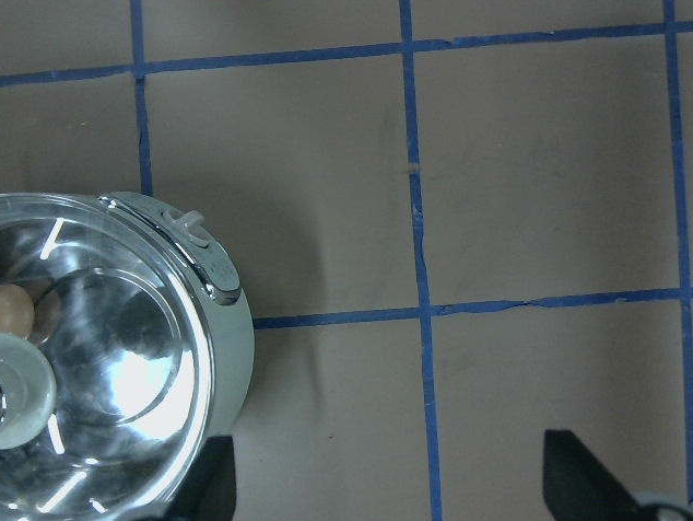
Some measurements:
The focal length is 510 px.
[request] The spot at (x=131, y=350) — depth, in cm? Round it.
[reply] Estimated at 42 centimetres.
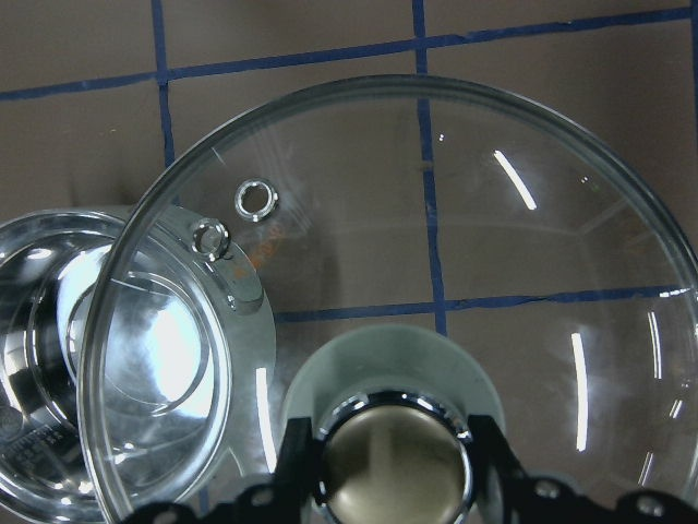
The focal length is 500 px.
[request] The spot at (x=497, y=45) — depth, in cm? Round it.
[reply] Estimated at 44 centimetres.
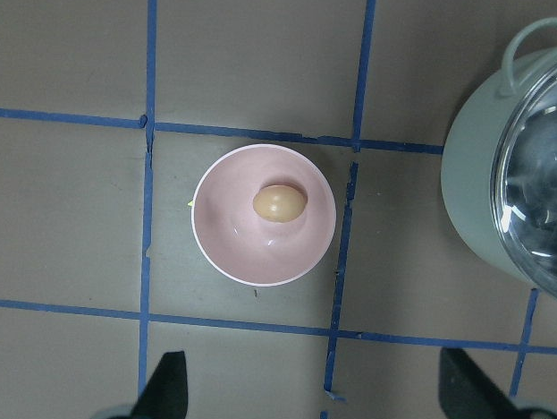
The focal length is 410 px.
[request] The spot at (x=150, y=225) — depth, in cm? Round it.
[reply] Estimated at 50 centimetres.
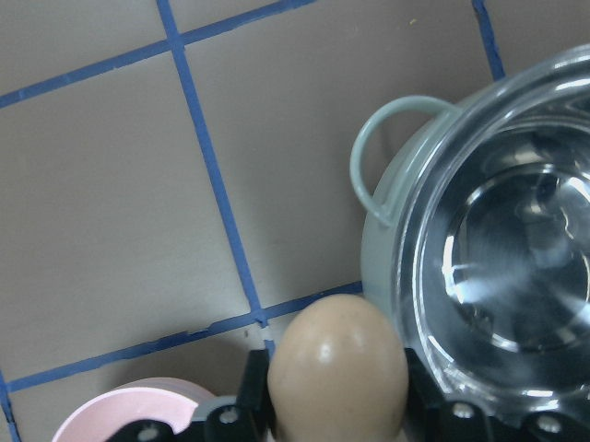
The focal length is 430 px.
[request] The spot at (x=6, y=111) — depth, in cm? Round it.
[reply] Estimated at 36 centimetres.
